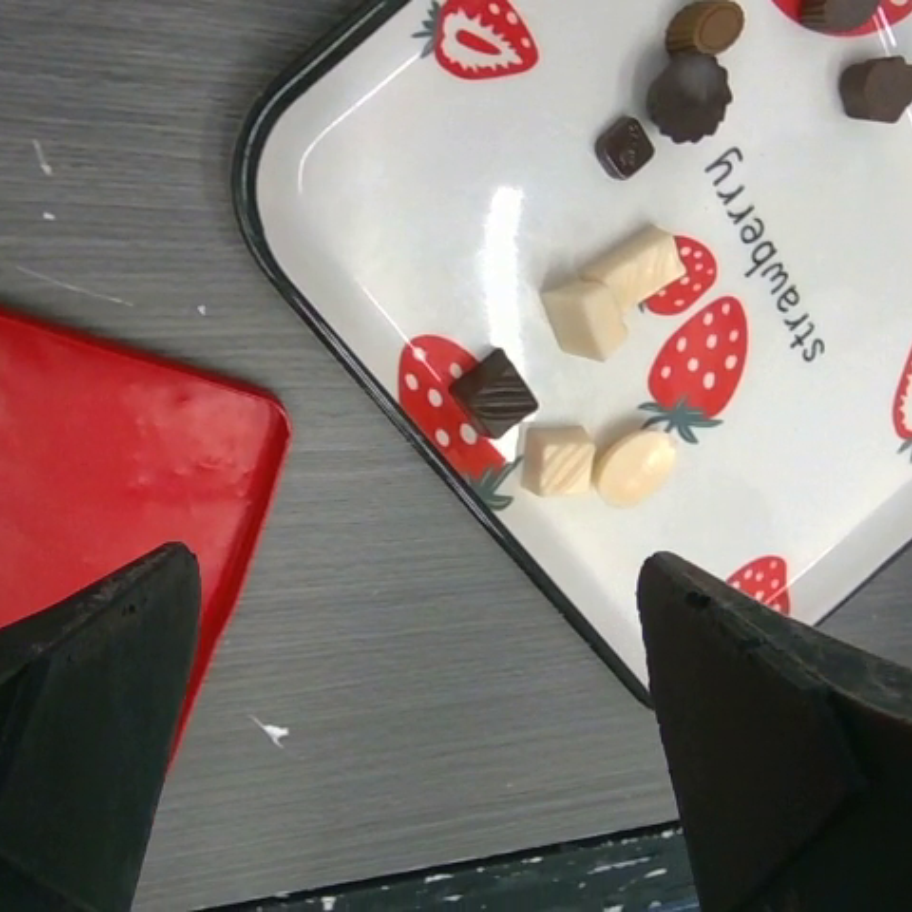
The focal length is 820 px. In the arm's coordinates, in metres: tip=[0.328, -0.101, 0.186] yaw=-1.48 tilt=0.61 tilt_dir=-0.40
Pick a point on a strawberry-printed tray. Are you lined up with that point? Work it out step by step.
Strawberry-printed tray: pixel (840, 356)
Spot straight below the gripper: (278, 361)
Error right in the image: about 0.254 m
Error up in the image: about -0.014 m
Image right, in the arm's axes = (cos(yaw), sin(yaw)) = (cos(-1.48), sin(-1.48)) = (0.091, -0.996)
Image up, in the arm's axes = (-sin(yaw), cos(yaw)) = (0.996, 0.091)
Move = error right * image right + error up * image up = 0.254 * (0.091, -0.996) + (-0.014) * (0.996, 0.091) = (0.009, -0.254) m
Goal = tip + move = (0.328, -0.101) + (0.009, -0.254) = (0.337, -0.355) m
Distance to move = sqrt(0.009^2 + (-0.254)^2) = 0.254 m
Lined up (within 0.02 m)? 0.254 >= 0.02, so no
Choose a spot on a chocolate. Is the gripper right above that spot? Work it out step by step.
Chocolate: pixel (493, 394)
Spot straight below the gripper: (278, 361)
Error right in the image: about 0.078 m
Error up in the image: about -0.014 m
Image right, in the arm's axes = (cos(yaw), sin(yaw)) = (cos(-1.48), sin(-1.48)) = (0.091, -0.996)
Image up, in the arm's axes = (-sin(yaw), cos(yaw)) = (0.996, 0.091)
Move = error right * image right + error up * image up = 0.078 * (0.091, -0.996) + (-0.014) * (0.996, 0.091) = (-0.007, -0.079) m
Goal = tip + move = (0.328, -0.101) + (-0.007, -0.079) = (0.321, -0.180) m
Distance to move = sqrt((-0.007)^2 + (-0.079)^2) = 0.079 m
Lined up (within 0.02 m)? 0.079 >= 0.02, so no
